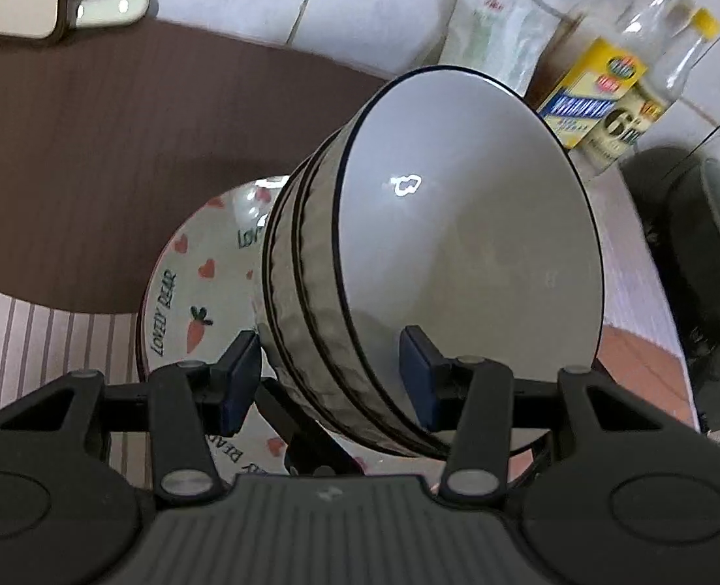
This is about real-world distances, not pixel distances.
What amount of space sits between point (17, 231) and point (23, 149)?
0.217ft

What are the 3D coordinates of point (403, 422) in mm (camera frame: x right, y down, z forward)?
(11, 34, 123)

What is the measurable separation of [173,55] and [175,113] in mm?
69

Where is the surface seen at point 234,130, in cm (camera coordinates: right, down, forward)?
(-9.5, -12.1, 34.4)

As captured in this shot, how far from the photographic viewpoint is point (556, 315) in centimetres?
18.3

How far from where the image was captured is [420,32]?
41.7 centimetres

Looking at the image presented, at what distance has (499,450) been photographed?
0.073 m

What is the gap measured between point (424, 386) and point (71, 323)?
21.4 cm

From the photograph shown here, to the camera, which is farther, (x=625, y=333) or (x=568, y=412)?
(x=625, y=333)

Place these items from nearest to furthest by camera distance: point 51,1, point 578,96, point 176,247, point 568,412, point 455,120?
point 568,412 < point 455,120 < point 176,247 < point 51,1 < point 578,96

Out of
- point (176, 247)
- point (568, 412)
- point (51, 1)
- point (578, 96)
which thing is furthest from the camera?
point (578, 96)

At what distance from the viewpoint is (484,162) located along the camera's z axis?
18.5cm

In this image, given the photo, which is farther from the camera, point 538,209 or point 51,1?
point 51,1

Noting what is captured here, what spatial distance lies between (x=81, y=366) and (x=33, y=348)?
0.030 metres

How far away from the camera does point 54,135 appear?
27.7 cm

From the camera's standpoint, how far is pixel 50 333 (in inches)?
9.13

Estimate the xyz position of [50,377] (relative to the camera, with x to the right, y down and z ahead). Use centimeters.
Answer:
(-16.4, 5.1, 22.3)

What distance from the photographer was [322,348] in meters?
0.130

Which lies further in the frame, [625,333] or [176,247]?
[625,333]

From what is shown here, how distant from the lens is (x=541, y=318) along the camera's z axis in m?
0.186

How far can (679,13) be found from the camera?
37.2cm

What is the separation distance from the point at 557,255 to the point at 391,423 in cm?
10.4

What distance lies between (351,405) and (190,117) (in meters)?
0.286
